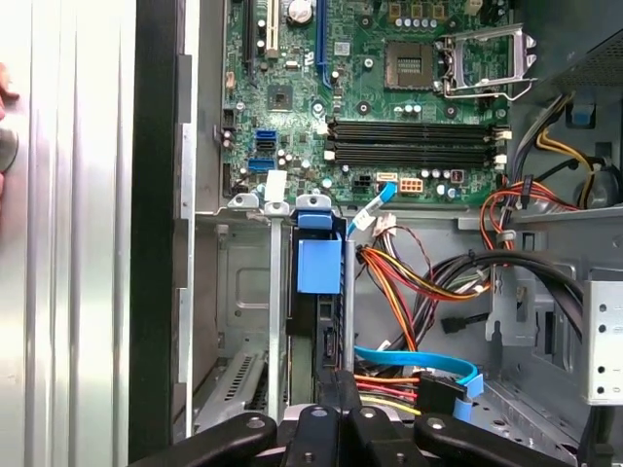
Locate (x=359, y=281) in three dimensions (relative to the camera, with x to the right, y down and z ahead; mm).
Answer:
(42, 38, 339)

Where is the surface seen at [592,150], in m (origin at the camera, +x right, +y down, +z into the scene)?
(0.248, -0.078, 0.337)

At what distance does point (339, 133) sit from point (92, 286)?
0.256 meters

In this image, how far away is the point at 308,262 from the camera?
0.187 meters

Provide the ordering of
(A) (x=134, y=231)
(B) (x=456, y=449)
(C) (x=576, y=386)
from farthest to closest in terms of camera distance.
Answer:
(C) (x=576, y=386)
(A) (x=134, y=231)
(B) (x=456, y=449)

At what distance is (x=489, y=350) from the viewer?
0.342 meters

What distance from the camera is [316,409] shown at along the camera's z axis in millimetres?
115

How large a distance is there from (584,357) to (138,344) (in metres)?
0.212

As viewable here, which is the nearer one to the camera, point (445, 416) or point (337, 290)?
point (445, 416)

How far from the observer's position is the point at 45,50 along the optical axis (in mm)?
340

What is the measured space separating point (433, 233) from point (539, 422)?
0.159m

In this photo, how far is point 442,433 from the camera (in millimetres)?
99

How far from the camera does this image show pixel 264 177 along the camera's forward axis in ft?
1.065

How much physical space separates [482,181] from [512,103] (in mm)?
78

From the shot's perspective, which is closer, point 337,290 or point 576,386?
point 337,290

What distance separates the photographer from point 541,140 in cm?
30.2

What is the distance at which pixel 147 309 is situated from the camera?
171 millimetres

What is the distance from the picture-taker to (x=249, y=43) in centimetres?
31.7

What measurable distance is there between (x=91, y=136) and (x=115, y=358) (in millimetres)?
201

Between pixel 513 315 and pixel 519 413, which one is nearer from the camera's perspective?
pixel 519 413

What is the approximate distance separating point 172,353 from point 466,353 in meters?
0.268

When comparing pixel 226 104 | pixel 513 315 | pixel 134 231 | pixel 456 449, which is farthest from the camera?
pixel 226 104

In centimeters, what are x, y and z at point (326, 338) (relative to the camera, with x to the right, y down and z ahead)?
(0.8, 5.0, 19.3)
